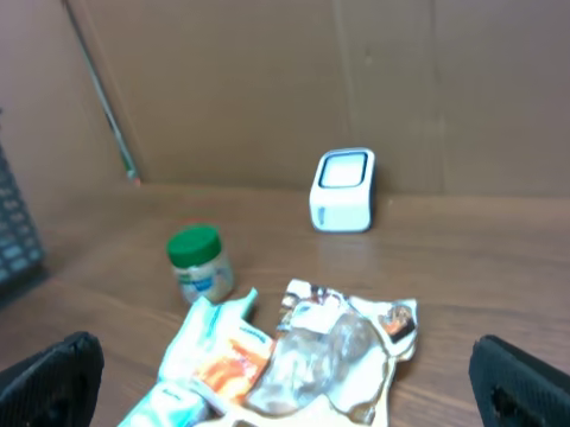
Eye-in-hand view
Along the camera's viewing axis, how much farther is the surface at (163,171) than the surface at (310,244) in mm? Along the viewing axis, the surface at (163,171) lies beyond the surface at (310,244) by 463 millimeters.
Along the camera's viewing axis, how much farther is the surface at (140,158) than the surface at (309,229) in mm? Along the viewing axis, the surface at (140,158) lies beyond the surface at (309,229) by 448 millimeters.
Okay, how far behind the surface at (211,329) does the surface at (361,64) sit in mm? Along the optical axis, the surface at (361,64) is offset behind the surface at (211,329) by 187 millimeters.
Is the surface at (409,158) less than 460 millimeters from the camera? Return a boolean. false
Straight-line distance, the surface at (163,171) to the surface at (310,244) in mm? The distance from the surface at (163,171) to the surface at (310,244) is 610 millimeters.
